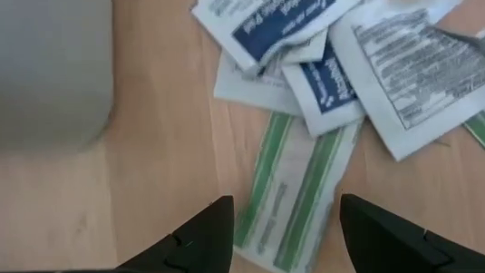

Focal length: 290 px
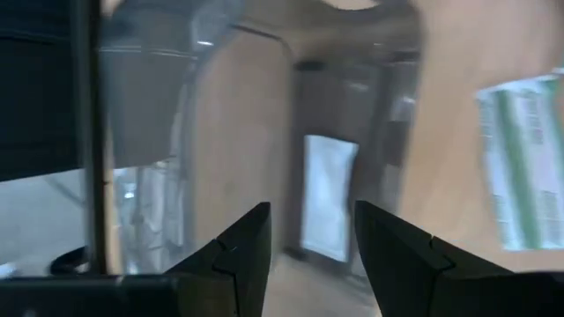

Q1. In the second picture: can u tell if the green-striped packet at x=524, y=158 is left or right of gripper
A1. right

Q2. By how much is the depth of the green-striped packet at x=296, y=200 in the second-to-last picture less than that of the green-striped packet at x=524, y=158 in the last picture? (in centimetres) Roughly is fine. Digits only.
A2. 3

